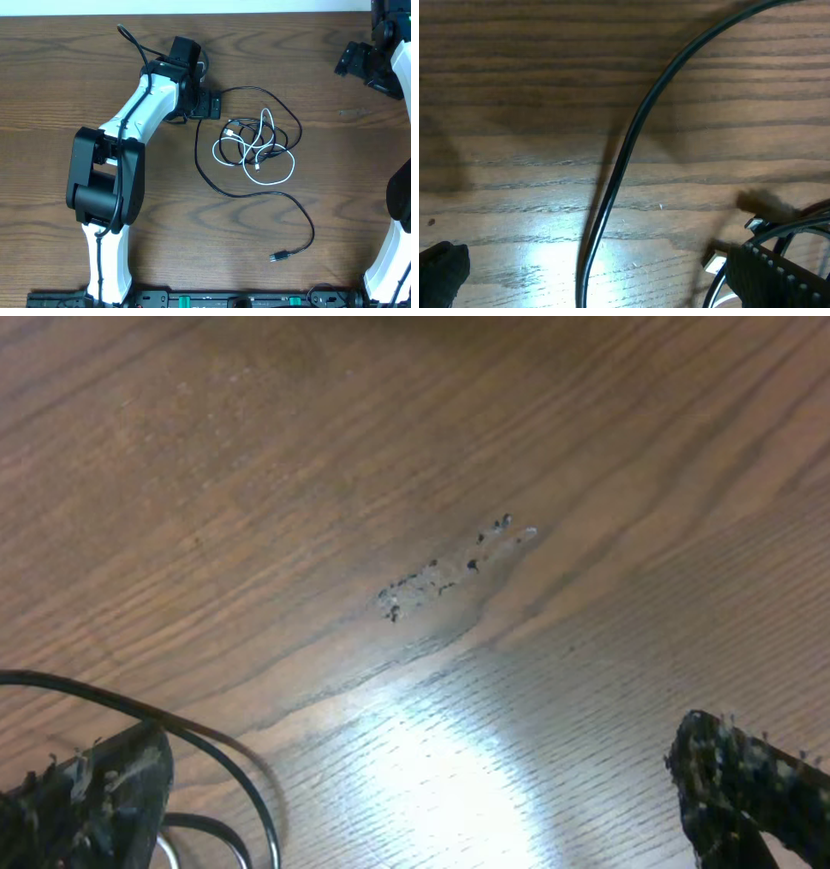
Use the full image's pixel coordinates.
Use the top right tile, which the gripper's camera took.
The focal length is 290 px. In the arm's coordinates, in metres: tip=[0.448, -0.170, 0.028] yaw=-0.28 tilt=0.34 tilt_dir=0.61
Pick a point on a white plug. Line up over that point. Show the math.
White plug: at (717, 261)
Where the gripper would land: (581, 220)
Gap right in the picture ≈ 0.069 m
Gap up in the picture ≈ -0.025 m
Picture right, in the arm's axes = (cos(yaw), sin(yaw)) = (cos(-0.28), sin(-0.28)) = (0.961, -0.276)
Picture up, in the arm's axes = (-sin(yaw), cos(yaw)) = (0.276, 0.961)
Move = gap right × picture right + gap up × picture up = 0.069 × (0.961, -0.276) + (-0.025) × (0.276, 0.961) = (0.059, -0.043) m
Target = tip + move = (0.448, -0.170) + (0.059, -0.043) = (0.507, -0.213) m
Length of the move = √(0.059² + (-0.043)²) = 0.073 m
Lined up before the move (within 0.02 m)? 0.073 ≥ 0.02, so no
